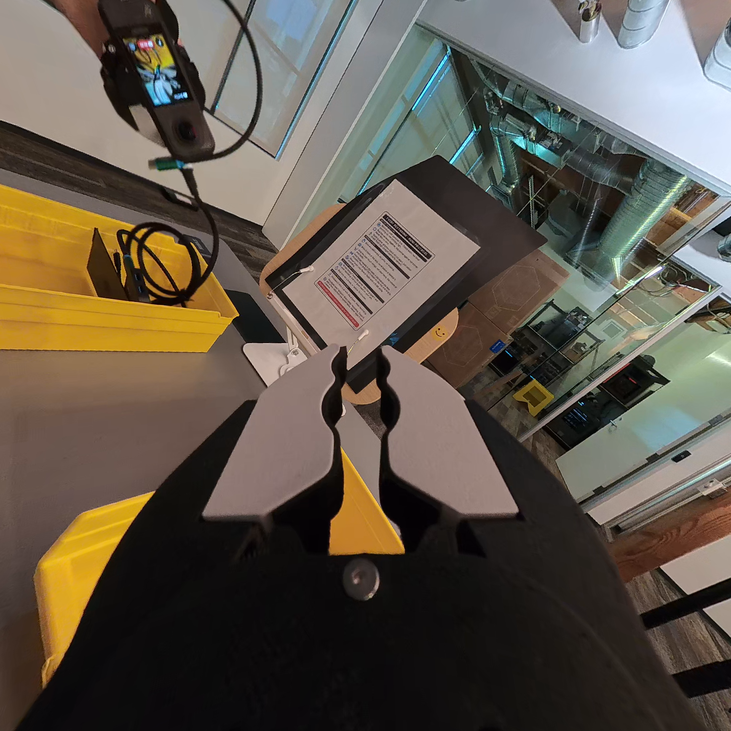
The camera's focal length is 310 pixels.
> Does the spot at 297,358 or the spot at 673,391 sit farther from the camera?
[A] the spot at 297,358
[B] the spot at 673,391
B
> From the camera's point of view, how much farther is the spot at 377,57 than the spot at 520,26?
[A] 0.9 feet
[B] 0.5 feet
[C] 1.5 feet
C
> From the spot at 241,4, how far is the spot at 673,391?
[A] 18.5 feet
[B] 28.8 feet
[C] 7.6 feet
[D] 11.8 feet
A
> Do you think the spot at 513,165 or the spot at 133,135 is closer to the camera?
[A] the spot at 133,135
[B] the spot at 513,165
A
> Give me the range from the camera to the spot at 241,4.
[A] 1.9 feet
[B] 7.3 feet
[C] 3.8 feet
B
